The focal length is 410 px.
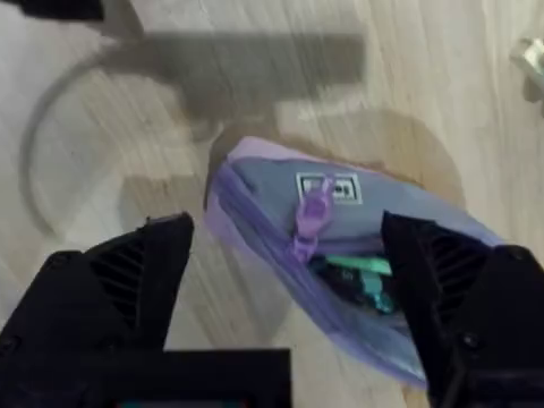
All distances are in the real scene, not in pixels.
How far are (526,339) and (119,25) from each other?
0.831ft

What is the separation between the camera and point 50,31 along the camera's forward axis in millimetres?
241

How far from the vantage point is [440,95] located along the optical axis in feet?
0.985

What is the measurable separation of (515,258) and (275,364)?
89mm

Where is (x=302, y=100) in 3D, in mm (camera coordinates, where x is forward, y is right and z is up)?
(282, 21, 71)

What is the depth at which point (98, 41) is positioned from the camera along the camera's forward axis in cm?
24.7

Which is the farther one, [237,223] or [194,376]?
[237,223]

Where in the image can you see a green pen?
(364, 264)

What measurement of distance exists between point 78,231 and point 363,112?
8.33 inches

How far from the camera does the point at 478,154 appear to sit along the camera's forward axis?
32.3 cm

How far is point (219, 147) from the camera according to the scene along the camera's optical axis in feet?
0.923

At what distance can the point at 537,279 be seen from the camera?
0.124 meters

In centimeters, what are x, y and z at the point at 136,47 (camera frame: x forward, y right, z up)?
(25.2, -8.2, 9.5)

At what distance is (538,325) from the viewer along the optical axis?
10.9cm

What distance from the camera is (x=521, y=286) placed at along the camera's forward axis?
12.2 centimetres

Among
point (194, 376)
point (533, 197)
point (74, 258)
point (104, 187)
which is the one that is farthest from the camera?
point (533, 197)

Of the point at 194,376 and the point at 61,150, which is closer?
the point at 194,376

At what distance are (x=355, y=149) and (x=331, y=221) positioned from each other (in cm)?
9.4

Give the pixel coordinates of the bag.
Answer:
(303, 243)
